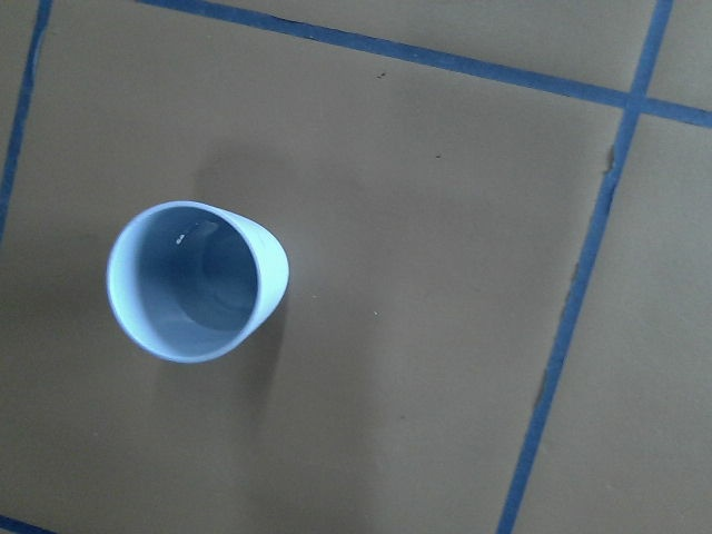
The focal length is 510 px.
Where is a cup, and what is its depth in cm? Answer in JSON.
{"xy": [198, 275], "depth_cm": 33.6}
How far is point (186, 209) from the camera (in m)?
0.254
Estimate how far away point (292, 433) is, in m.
0.355
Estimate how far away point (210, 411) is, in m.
0.359
